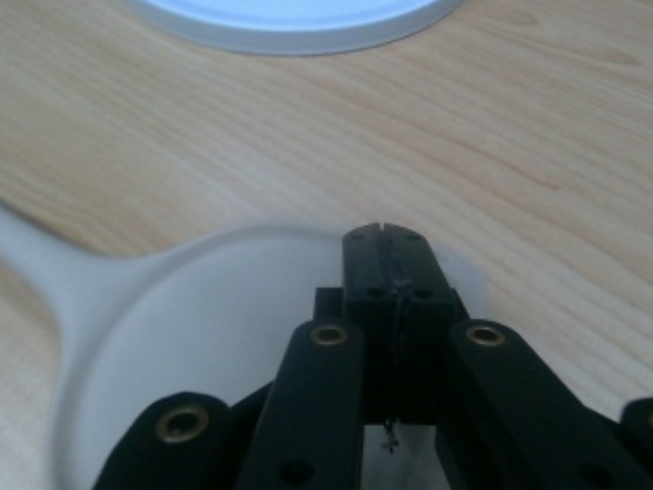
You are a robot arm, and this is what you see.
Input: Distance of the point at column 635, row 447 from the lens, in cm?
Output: 5cm
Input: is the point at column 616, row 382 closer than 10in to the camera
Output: yep
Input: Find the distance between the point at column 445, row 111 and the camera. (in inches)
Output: 7in
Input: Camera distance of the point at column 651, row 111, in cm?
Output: 19cm
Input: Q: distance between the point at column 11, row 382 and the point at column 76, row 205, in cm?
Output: 6cm
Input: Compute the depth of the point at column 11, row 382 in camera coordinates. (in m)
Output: 0.13m
